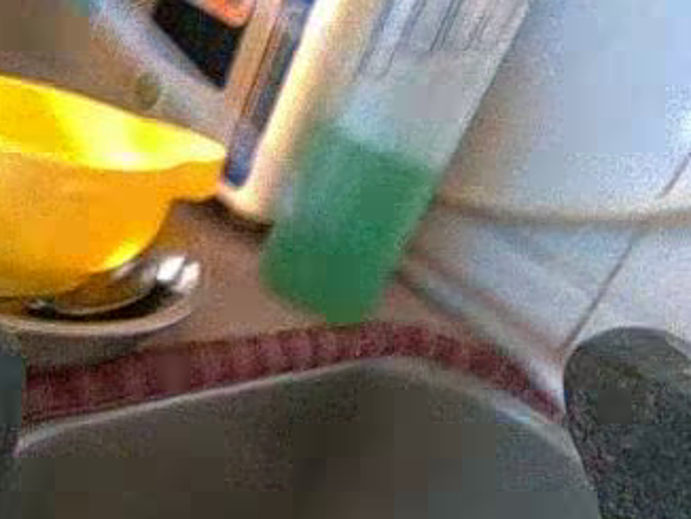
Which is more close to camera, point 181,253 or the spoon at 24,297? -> the spoon at 24,297
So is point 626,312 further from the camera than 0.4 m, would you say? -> yes
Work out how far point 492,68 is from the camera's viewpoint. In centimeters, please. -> around 38.1 cm
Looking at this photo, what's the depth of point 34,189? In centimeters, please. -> around 25.7 cm
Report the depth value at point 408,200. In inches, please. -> around 15.3 in
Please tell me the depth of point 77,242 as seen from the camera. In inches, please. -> around 10.8 in
